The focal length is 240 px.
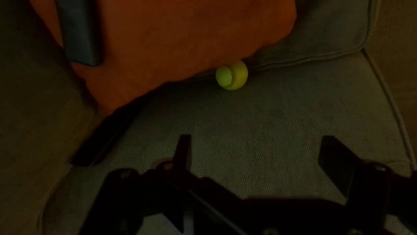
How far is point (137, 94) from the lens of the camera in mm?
370

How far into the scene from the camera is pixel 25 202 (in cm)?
35.9

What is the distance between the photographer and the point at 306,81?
0.436 meters

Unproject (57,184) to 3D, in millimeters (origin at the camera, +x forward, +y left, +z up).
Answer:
(420, 268, -116)

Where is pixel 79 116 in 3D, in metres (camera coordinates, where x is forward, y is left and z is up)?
(0.406, 0.221, 0.003)

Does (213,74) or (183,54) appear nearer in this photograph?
(183,54)

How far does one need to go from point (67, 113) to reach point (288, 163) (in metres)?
0.359

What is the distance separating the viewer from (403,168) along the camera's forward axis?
0.338m

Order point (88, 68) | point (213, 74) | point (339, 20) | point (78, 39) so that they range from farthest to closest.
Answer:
point (213, 74)
point (339, 20)
point (88, 68)
point (78, 39)

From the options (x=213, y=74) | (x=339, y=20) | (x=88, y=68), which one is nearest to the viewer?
(x=88, y=68)

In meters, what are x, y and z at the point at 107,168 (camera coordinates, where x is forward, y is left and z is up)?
(0.435, 0.187, -0.091)

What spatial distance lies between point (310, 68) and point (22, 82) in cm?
46.4

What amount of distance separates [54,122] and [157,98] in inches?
8.04

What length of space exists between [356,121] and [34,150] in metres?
0.484

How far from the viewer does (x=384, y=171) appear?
4.45 inches

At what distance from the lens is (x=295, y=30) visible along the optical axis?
0.421 m

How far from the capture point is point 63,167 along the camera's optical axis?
0.408 meters

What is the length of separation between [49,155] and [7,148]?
0.217ft

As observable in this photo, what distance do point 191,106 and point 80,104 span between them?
0.642ft

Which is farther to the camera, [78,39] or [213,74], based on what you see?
[213,74]

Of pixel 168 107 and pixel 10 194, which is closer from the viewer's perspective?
pixel 10 194

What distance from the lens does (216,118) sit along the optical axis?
1.442 feet

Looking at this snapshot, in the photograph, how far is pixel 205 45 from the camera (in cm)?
31.7
